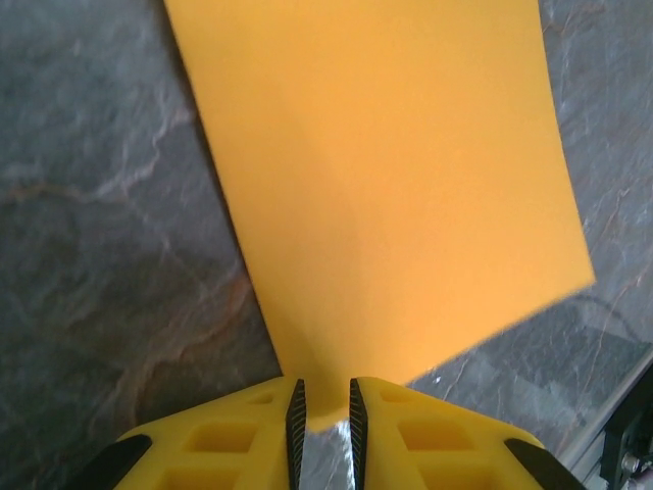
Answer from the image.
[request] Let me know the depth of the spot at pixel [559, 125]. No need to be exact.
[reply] ~6 inches.
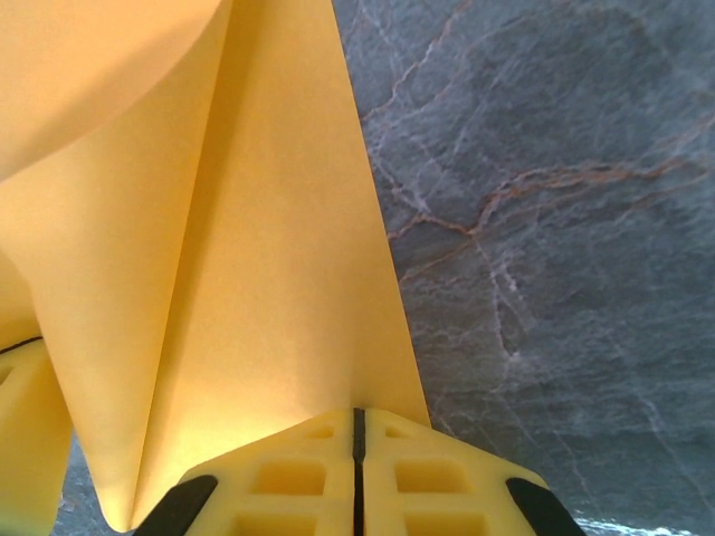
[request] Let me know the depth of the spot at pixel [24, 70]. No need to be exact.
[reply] ~4 inches.
